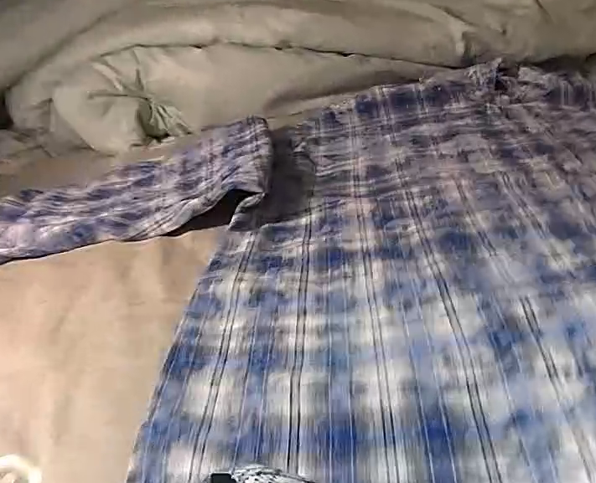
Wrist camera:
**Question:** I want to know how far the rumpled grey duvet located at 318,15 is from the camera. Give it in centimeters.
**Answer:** around 65.9 cm

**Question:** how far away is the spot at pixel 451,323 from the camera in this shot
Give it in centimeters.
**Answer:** around 26.8 cm

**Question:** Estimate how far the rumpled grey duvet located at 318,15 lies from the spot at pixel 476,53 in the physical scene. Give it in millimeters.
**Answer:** around 217 mm

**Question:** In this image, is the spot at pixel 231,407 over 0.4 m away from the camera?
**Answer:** no

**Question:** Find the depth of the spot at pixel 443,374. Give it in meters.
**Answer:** around 0.236 m

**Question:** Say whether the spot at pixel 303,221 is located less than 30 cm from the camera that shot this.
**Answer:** no

